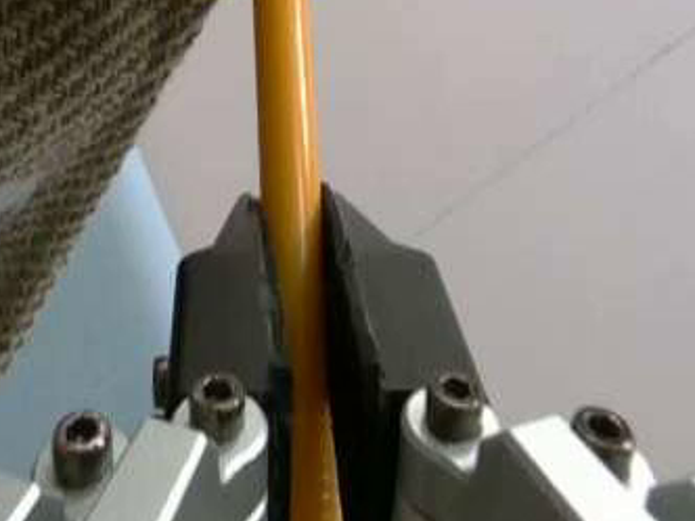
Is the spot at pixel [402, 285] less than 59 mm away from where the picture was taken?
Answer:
no
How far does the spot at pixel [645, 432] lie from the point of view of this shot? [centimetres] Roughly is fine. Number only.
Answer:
61
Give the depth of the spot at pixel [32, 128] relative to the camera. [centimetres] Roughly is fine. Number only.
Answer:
14
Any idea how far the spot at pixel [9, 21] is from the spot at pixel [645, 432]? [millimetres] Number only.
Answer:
586
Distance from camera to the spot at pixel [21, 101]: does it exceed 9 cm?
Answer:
yes
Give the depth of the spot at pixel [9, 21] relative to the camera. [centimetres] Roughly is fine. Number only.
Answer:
13
